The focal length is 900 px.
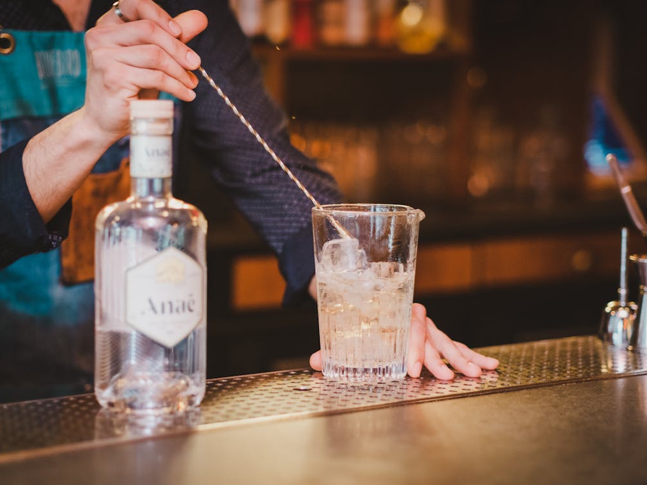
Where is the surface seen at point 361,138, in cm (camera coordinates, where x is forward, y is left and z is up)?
(315, -13, 36)

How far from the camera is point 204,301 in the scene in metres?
0.91

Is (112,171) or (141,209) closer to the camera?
(141,209)

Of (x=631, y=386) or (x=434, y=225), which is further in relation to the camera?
(x=434, y=225)

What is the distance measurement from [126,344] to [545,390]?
476mm

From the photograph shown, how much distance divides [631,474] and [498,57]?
3.13 metres

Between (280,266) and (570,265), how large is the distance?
2.06m

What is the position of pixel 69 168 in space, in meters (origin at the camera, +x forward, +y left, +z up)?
(1.12, 0.31, 0.09)

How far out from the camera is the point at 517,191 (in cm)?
356

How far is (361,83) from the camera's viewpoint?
3.46m

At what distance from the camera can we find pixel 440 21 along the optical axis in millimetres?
3192

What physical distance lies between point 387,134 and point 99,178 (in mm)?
1877

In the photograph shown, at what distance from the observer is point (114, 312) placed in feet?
2.92

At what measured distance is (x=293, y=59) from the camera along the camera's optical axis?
294cm

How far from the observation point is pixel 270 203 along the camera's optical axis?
1504 mm

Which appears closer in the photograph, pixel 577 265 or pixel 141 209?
pixel 141 209

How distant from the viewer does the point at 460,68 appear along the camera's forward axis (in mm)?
3195

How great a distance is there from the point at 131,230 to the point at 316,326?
6.04 feet

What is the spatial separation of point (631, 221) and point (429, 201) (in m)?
0.75

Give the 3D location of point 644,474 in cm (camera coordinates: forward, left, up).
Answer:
(77, -27, -20)

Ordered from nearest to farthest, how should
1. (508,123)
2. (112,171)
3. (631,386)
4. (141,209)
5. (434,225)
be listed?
1. (141,209)
2. (631,386)
3. (112,171)
4. (434,225)
5. (508,123)

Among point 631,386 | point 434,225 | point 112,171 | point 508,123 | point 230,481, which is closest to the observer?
point 230,481

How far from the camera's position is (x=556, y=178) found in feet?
11.7
